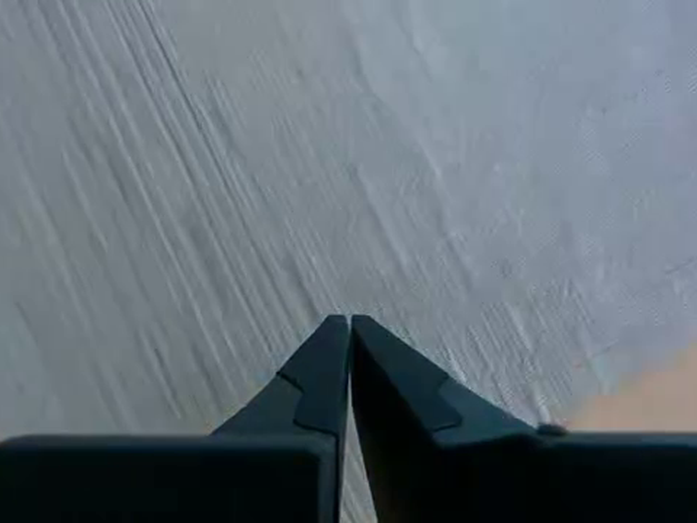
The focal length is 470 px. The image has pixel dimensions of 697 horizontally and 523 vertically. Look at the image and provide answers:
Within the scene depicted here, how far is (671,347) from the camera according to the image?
13.9cm

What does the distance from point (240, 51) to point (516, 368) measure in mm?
118

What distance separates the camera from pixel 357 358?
0.088 meters

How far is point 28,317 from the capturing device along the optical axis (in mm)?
119

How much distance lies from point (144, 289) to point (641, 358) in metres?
0.139

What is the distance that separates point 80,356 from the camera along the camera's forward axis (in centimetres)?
11.9

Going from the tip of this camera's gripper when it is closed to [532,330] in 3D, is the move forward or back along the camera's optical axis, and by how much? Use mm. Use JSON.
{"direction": "forward", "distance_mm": 25}

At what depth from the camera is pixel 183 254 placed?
12.5 cm

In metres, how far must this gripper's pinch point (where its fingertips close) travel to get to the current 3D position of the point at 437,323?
0.030

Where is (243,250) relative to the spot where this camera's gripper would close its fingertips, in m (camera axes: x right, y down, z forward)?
(-0.032, -0.022, 0.017)

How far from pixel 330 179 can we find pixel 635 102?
0.095 m

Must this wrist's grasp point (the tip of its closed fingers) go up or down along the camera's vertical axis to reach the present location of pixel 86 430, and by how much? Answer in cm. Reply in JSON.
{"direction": "down", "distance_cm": 2.5}

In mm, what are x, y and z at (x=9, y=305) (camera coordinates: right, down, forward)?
(-90, 12, 118)

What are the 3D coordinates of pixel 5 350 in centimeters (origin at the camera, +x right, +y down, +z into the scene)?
(-9.0, 2.4, 11.7)

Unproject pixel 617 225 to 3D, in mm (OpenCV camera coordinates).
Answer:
(77, -10, 141)

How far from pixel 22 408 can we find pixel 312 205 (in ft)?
0.306

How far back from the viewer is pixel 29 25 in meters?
0.126

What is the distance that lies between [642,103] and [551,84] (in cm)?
2.8

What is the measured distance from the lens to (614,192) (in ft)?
0.464

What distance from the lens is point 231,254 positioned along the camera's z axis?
0.415ft

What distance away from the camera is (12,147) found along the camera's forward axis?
12.2cm

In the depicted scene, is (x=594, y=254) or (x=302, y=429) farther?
(x=594, y=254)

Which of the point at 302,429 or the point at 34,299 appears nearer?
the point at 302,429

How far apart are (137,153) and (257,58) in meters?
0.043
